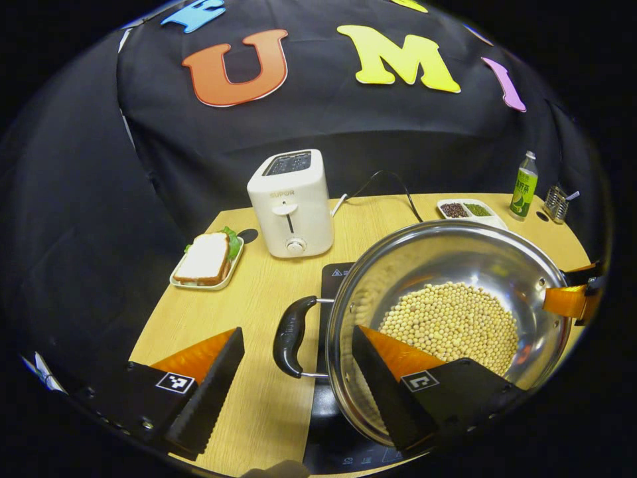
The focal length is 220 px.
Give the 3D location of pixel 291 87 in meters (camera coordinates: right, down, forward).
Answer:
(-0.057, -0.433, 0.401)

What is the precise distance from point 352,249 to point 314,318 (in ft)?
0.561

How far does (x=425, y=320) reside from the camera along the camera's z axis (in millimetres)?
192

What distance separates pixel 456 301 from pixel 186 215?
0.746m

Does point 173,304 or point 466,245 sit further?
point 173,304

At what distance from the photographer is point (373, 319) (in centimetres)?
19.8

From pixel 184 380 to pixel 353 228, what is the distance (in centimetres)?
41.4

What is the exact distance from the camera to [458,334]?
6.58 inches

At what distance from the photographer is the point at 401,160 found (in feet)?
1.736

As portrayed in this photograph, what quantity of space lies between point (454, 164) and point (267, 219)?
0.596 meters

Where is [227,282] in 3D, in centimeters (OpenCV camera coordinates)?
(-15.2, 8.3, 32.8)

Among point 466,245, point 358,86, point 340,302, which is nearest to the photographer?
point 340,302

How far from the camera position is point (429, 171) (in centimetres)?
54.5

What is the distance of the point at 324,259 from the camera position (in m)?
0.372

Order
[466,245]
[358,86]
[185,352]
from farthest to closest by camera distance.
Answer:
[358,86], [466,245], [185,352]

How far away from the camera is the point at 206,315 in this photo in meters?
0.277

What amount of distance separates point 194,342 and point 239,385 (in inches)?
4.13

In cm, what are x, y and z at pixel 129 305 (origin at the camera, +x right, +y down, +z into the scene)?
(-59.4, 23.8, 44.2)

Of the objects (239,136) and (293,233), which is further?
(239,136)

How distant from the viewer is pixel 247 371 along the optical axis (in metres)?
0.202

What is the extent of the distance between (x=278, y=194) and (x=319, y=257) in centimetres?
15.2

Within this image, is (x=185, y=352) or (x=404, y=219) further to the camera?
(x=404, y=219)

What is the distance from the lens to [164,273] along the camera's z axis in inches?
22.79
